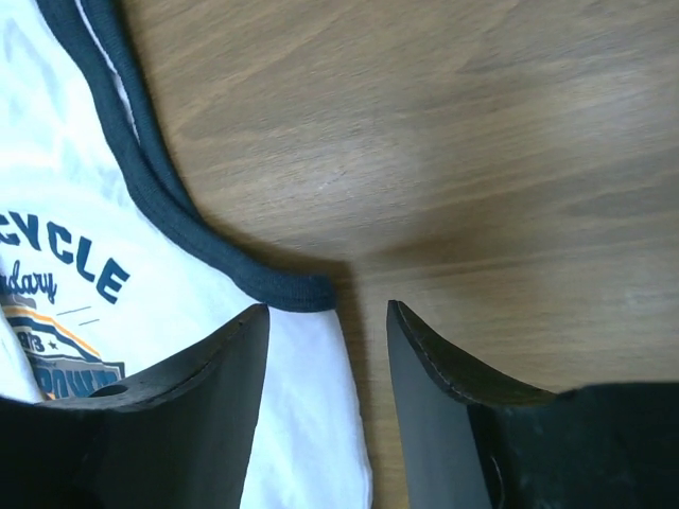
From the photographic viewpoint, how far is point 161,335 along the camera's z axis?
23.9 cm

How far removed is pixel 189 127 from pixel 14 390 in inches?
9.97

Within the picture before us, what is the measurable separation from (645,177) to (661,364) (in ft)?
0.23

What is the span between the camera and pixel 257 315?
0.422 ft

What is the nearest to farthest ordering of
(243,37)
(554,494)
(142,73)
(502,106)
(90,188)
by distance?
(554,494) < (502,106) < (243,37) < (142,73) < (90,188)

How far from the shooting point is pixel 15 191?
0.817 ft

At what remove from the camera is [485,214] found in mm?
160

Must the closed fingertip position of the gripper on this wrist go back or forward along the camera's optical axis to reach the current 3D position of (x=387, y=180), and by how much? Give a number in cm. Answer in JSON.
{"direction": "forward", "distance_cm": 2.1}

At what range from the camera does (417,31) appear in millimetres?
151

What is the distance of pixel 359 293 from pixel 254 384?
0.293 ft

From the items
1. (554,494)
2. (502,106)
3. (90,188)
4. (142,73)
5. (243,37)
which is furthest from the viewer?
(90,188)

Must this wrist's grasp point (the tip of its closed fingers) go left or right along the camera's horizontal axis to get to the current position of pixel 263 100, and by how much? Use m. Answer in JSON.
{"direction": "left", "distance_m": 0.028}

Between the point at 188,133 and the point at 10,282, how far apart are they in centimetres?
18.3

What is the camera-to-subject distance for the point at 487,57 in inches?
5.71

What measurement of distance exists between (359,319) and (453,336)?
42mm

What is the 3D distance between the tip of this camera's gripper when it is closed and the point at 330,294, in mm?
42

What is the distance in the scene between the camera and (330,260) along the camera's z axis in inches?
7.47

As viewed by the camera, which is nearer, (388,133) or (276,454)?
(388,133)

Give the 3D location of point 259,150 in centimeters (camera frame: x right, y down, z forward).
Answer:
(-3.7, -4.8, 18.8)

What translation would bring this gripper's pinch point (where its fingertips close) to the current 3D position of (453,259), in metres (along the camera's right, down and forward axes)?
(0.050, -0.018, 0.020)

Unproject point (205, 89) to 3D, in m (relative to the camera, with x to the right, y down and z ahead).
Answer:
(-0.062, -0.076, 0.189)

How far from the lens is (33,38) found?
0.21 metres

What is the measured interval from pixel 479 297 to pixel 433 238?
0.03m

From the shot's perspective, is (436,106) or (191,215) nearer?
(436,106)

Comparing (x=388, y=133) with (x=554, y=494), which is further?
(x=388, y=133)

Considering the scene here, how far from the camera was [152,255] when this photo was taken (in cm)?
22.5

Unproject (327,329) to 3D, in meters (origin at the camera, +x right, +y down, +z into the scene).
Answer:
(-0.007, 0.033, 0.196)
